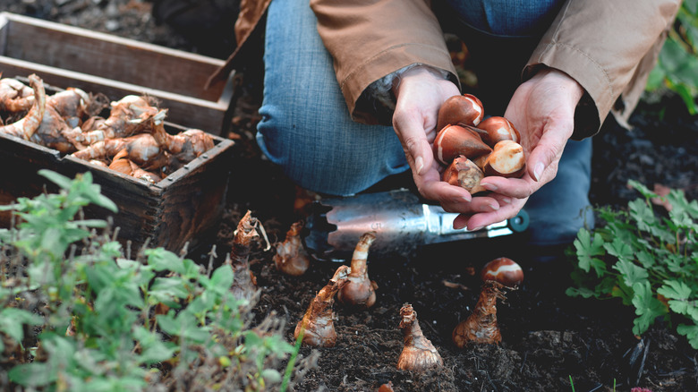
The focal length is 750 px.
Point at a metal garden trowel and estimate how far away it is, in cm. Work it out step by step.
Position in the image: (389, 225)
Endpoints: (305, 227), (527, 222)
Span in the image = √((527 - 305)² + (227 - 222)²) = 222 px
True span ≈ 25.0 cm
Depth = focal length · true span / span in the image = 750 · 25.0 / 222 = 84.5 cm
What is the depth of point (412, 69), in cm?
79.8
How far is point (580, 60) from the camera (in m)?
0.778
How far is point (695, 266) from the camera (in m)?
0.793
